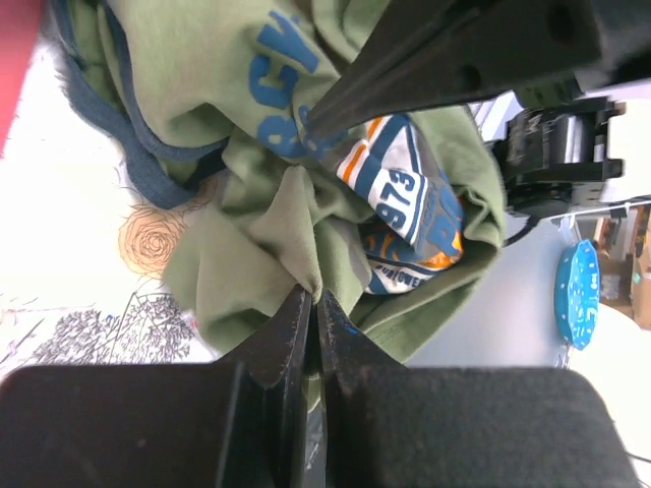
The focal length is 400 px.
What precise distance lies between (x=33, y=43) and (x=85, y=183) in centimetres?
6.3

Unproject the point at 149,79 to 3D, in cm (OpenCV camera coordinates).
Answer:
(-6.7, -6.7, 15.7)

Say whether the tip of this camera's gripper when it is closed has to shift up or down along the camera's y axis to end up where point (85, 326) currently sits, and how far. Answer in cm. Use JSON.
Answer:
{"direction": "down", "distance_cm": 2.0}

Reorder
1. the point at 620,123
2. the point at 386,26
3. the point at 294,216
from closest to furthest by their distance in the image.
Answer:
the point at 386,26 → the point at 294,216 → the point at 620,123

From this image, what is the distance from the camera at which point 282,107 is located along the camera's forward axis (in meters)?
0.170

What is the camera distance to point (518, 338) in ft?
1.838

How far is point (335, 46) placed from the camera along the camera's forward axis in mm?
189

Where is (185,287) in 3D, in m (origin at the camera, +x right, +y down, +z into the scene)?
(-0.068, 0.020, 0.207)

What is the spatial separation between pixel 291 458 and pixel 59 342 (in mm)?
165

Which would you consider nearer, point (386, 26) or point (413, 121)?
point (386, 26)

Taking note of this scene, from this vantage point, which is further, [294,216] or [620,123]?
[620,123]

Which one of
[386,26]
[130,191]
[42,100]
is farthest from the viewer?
[130,191]

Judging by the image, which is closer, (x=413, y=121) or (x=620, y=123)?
(x=413, y=121)

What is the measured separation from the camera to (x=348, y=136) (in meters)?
0.167

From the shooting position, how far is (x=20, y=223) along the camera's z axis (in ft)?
0.570

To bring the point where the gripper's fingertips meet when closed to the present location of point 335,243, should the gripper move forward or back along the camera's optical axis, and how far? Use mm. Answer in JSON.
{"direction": "forward", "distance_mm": 21}

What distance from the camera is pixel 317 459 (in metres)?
0.290

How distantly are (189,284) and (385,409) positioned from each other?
18.8 cm

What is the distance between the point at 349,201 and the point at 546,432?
0.148 metres

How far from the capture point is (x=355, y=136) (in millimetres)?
167

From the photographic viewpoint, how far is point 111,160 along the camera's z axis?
199 millimetres

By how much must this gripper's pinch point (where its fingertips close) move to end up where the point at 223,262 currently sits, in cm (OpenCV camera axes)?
(-3.8, -1.2, 1.9)

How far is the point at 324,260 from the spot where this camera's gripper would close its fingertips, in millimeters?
23

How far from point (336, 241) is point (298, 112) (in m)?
0.057

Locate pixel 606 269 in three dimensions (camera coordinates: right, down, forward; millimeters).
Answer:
(1553, 119, 2116)

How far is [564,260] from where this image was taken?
0.677 m

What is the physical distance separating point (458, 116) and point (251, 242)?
111 mm
